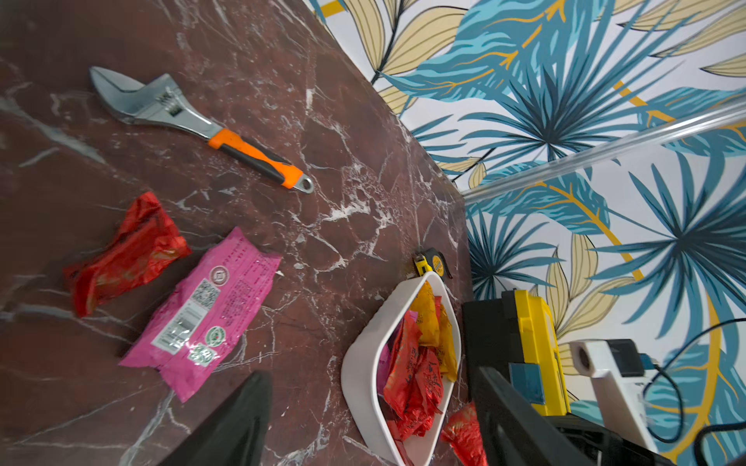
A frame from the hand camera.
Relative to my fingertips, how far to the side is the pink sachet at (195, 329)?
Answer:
13cm to the left
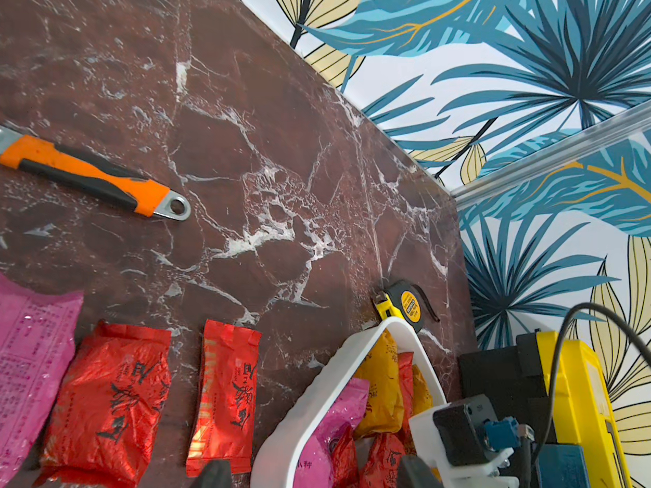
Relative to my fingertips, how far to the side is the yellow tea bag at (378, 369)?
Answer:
7cm to the right
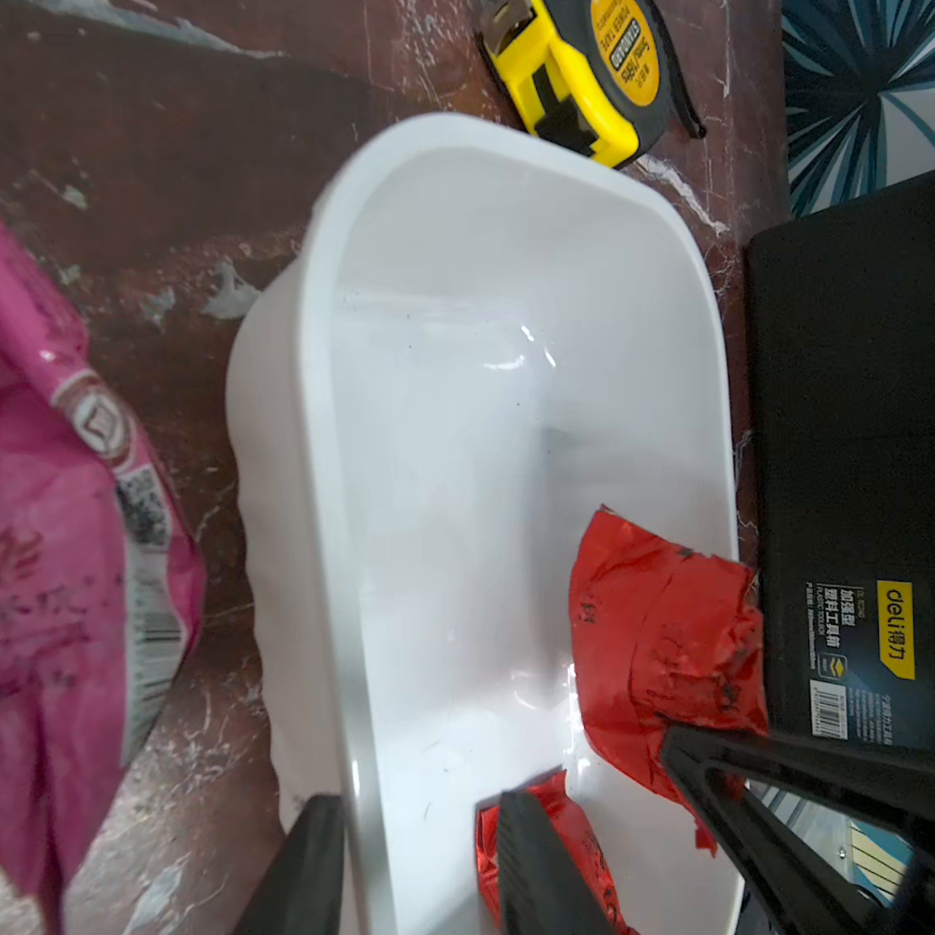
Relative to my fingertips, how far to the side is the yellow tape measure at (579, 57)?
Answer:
6cm to the right
